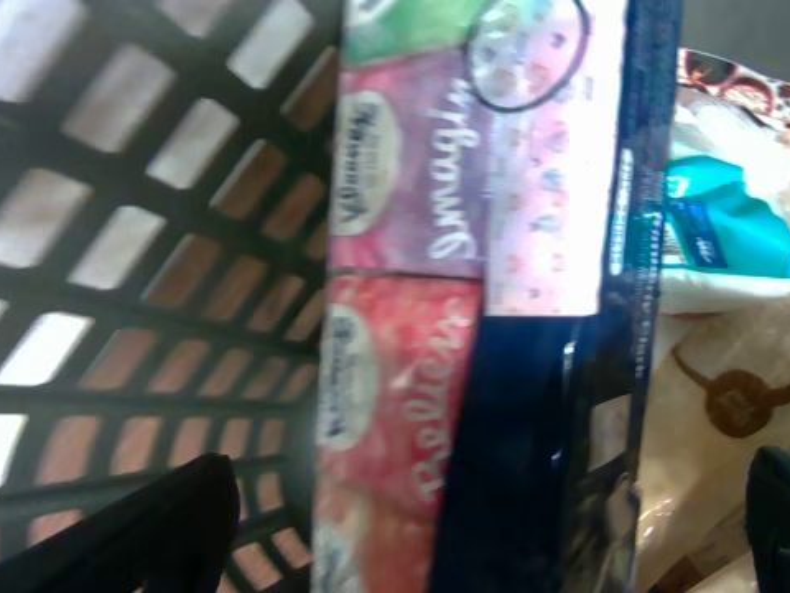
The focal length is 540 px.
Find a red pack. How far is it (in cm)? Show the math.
Pixel: (400, 320)
Opposite edges: (381, 494), (405, 278)
Apparent span = sqrt((405 - 381)^2 + (494 - 278)^2) = 217 px
Real span: about 4.9 cm
Distance = focal length * real span / apparent span = 540 * 4.9 / 217 = 12.2 cm
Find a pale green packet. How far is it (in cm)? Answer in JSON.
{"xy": [395, 27], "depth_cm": 12.3}
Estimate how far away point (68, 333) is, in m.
0.14
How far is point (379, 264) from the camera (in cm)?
12.3
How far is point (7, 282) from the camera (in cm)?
12.6
